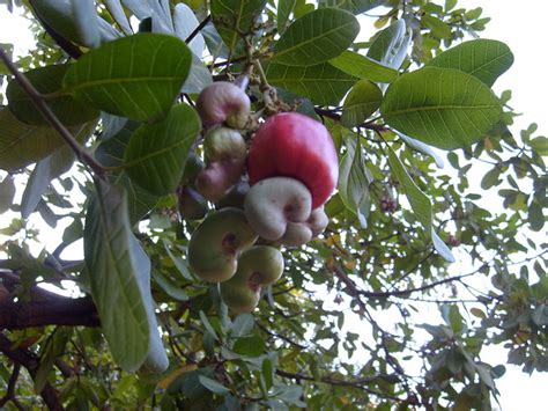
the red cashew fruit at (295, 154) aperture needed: 1.9in
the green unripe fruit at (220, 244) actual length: 1.6in
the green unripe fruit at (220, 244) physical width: 1.1in
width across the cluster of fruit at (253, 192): 2.9in
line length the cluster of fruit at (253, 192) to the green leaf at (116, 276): 3.1in
